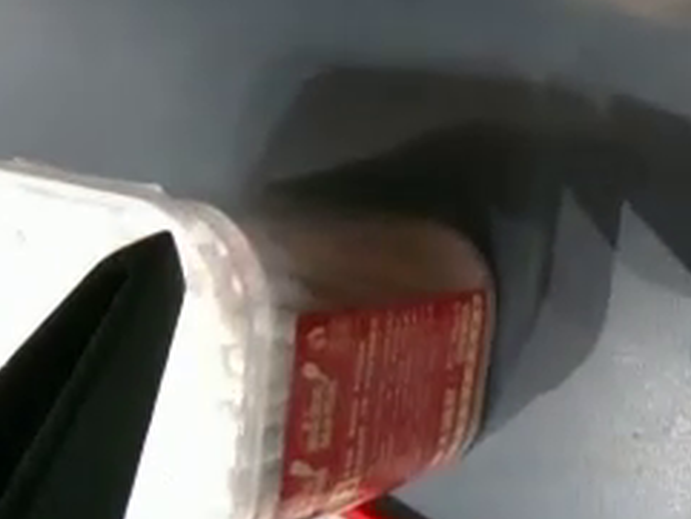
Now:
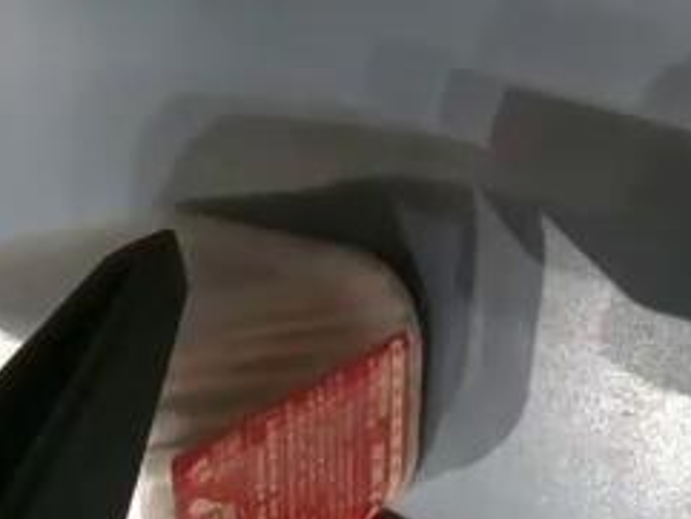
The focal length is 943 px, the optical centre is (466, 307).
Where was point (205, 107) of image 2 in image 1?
[309, 89]
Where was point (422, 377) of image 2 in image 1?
[492, 346]
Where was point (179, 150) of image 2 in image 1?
[282, 127]
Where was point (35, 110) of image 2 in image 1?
[154, 88]
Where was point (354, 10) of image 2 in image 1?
[452, 6]
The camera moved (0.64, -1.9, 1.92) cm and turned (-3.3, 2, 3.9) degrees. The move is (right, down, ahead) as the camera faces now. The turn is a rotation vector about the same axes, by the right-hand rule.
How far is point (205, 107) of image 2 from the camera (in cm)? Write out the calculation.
Match in image 1: (309, 89)
Lens distortion: small
Corrected for the turn = (309, 89) rotated by (3.3, -2, -3.9) degrees = (256, 42)
Disparity in y = 42 - 107 = -65 px
Pixels from centre = 42 - 307 = -265 px
Depth = (focal length * move down - pixels from centre * move ahead) / disparity = (943 * (-1.9) - (-265) * 1.92) / (-65) = (-1791.7 - (-508.8)) / (-65) = -1282.9 / (-65) = 19.7 cm
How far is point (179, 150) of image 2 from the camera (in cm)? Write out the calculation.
Match in image 1: (282, 127)
Lens distortion: small
Corrected for the turn = (282, 127) rotated by (3.3, -2, -3.9) degrees = (231, 83)
Disparity in y = 83 - 150 = -67 px
Pixels from centre = 83 - 307 = -224 px
Depth = (focal length * move down - pixels from centre * move ahead) / disparity = (943 * (-1.9) - (-224) * 1.92) / (-67) = (-1791.7 - (-430.08)) / (-67) = -1361.62 / (-67) = 20.3 cm
